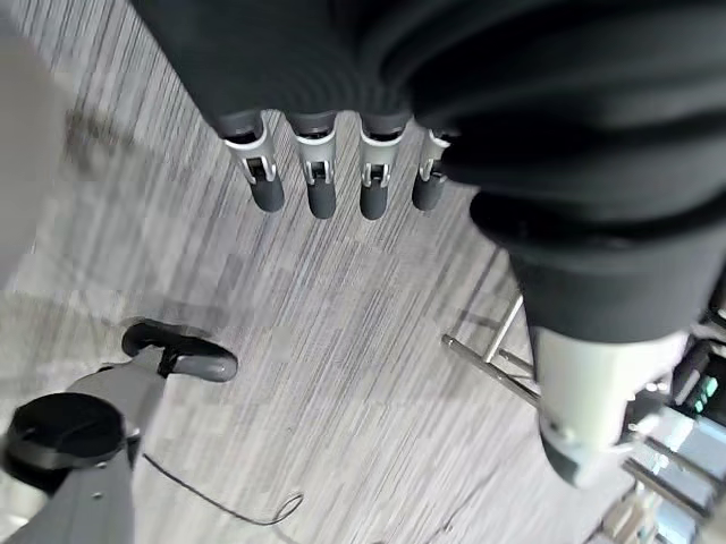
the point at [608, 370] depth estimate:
80 mm.
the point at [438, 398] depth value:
1286 mm.
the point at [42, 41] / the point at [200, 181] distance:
225 mm.
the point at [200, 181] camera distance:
559 mm.
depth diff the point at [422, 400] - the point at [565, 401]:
1125 mm.
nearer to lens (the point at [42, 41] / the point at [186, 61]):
The point at [186, 61].
